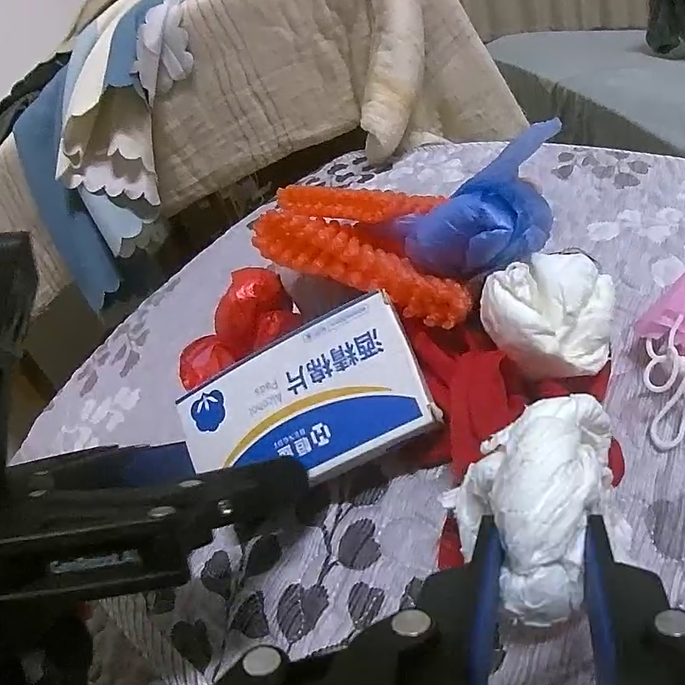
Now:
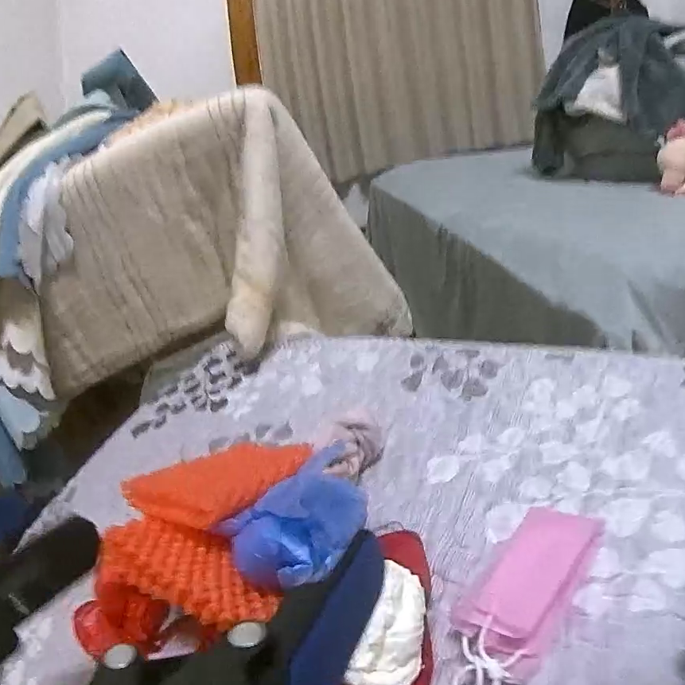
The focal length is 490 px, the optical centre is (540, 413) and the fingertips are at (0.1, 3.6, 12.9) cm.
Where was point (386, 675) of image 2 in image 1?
[577, 356]
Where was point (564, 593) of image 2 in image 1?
out of view
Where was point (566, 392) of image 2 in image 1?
out of view
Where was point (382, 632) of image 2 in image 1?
[578, 305]
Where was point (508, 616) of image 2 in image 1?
out of view
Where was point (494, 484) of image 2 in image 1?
[658, 243]
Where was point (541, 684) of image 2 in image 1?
out of view
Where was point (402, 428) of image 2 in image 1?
[557, 202]
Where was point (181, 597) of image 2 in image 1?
[348, 267]
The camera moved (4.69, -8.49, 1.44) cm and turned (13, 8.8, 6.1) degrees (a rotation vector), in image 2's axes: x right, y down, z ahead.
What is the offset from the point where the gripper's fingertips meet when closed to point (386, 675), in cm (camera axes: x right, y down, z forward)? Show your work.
Match in image 1: (577, 356)
Lens distortion: too large to triangulate
Depth by eye ≈ 17.2 cm
Right of the camera ≈ -6.3 cm
Down from the camera ≈ 10.7 cm
Offset = (right, down, depth) - fingertips = (-6.3, 10.7, 17.2) - (0.1, 3.6, 12.9) = (-6.4, 7.1, 4.3) cm
Between the fingers? no
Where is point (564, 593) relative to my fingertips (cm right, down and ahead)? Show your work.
Match in image 1: out of view, so can't triangulate
Depth by eye ≈ 21.1 cm
Right of the camera ≈ 1.1 cm
Down from the camera ≈ 8.1 cm
Offset = (right, down, depth) - fingertips = (1.1, 8.1, 21.1) - (0.1, 3.6, 12.9) = (1.0, 4.5, 8.2) cm
Between the fingers? no
